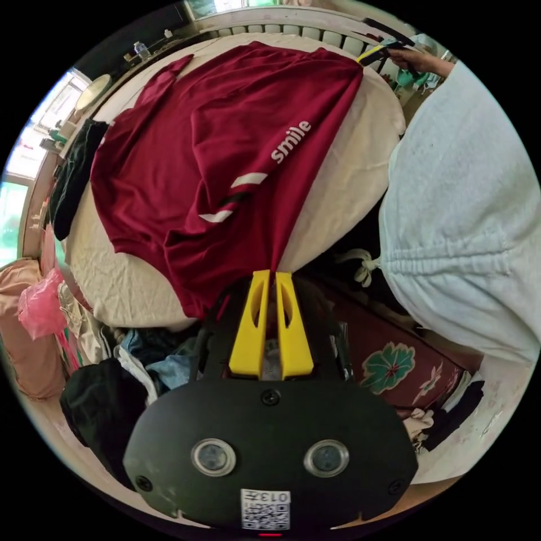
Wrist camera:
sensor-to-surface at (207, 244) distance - 16.4 centimeters
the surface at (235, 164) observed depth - 15.6 centimeters
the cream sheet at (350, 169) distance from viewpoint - 16.9 centimeters
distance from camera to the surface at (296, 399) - 4.5 centimeters
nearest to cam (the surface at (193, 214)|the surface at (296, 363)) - the surface at (296, 363)
